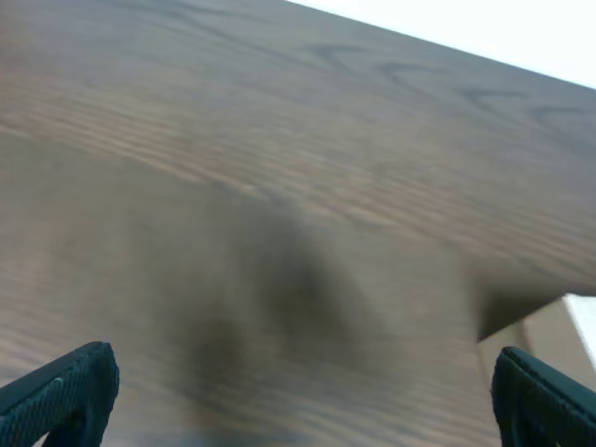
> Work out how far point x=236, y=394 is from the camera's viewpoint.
~271 millimetres
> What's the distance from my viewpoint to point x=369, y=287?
~334 millimetres
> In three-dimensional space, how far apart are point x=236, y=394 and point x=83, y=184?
~215 millimetres
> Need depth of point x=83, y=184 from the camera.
~341 millimetres
